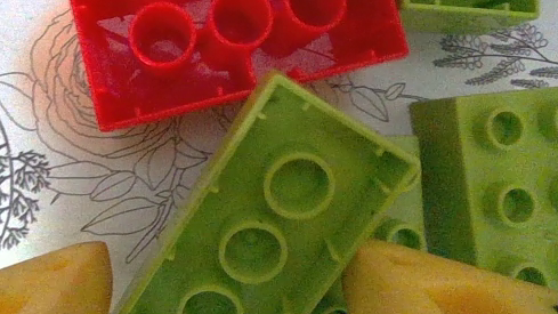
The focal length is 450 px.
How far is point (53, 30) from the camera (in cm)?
10.5
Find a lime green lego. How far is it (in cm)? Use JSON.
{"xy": [301, 182], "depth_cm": 8.1}
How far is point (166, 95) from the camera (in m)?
0.104
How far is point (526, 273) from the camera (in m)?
0.092
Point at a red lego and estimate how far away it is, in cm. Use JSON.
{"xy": [182, 27], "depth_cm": 9.5}
